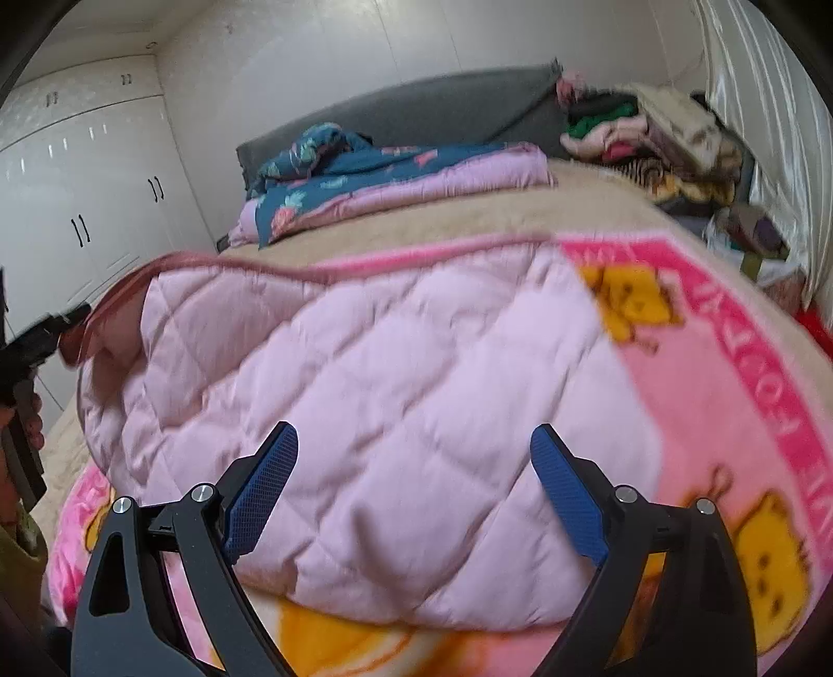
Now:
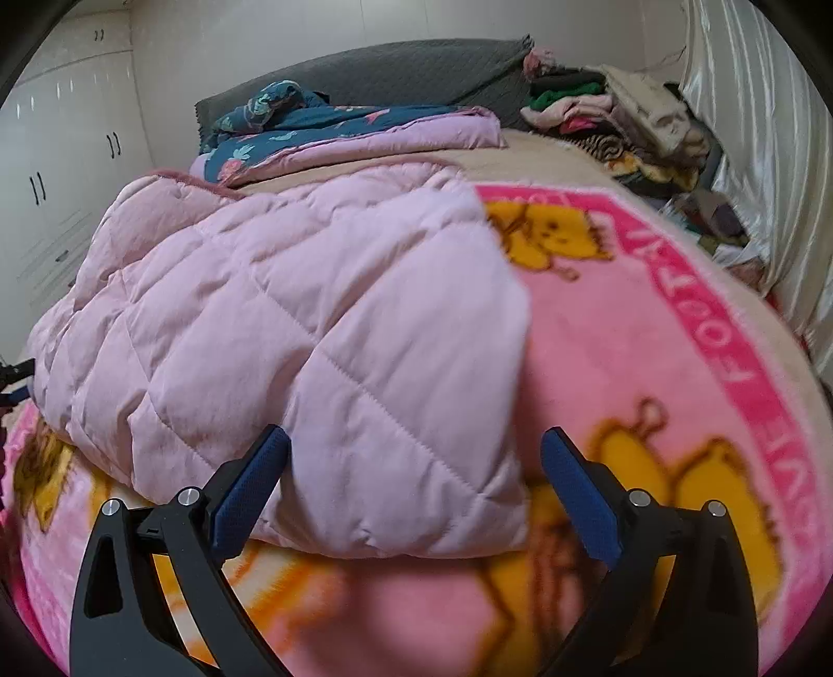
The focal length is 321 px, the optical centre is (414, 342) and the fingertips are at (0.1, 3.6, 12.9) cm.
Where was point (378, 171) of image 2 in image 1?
[479, 260]
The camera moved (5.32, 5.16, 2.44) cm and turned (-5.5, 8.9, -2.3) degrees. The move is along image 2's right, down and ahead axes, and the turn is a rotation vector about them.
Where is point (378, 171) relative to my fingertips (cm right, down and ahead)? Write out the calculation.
In image 1: (479, 260)
Lens distortion: too large to triangulate
Depth by eye ~ 22.0 cm
Right of the camera ~ -2.8 cm
Down from the camera ~ -13.1 cm
From the fingertips = (right, down, depth) - fingertips = (-2.8, -13.1, 22.0) - (0.1, 3.6, 12.9) = (-2.9, -16.7, 9.1) cm
Would the fingertips close on that exact spot? no
